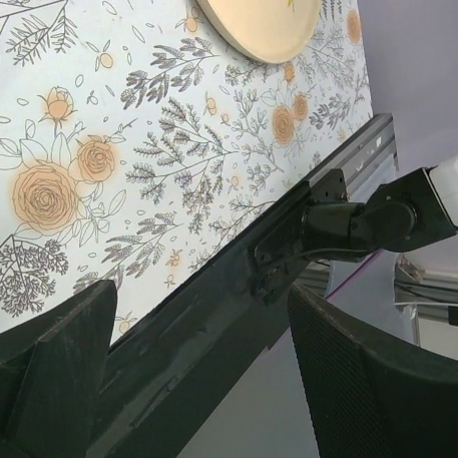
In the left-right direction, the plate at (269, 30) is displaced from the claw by 0.062 meters to the right.
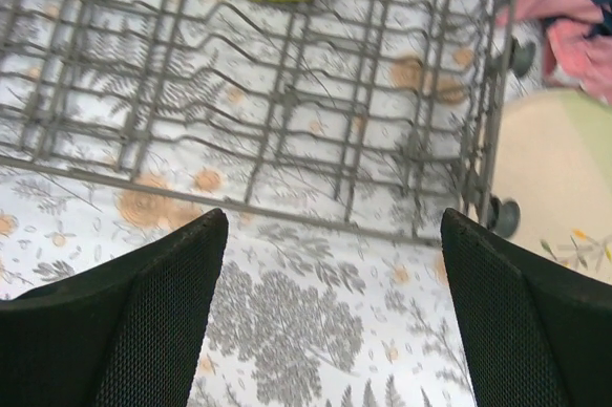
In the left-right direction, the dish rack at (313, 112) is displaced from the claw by 0.020 meters to the left.
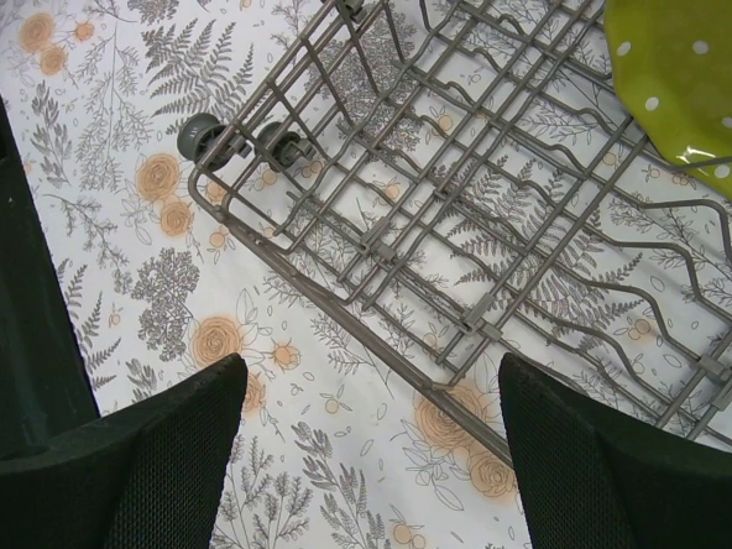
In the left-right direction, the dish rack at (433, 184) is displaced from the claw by 0.039 meters to the right.
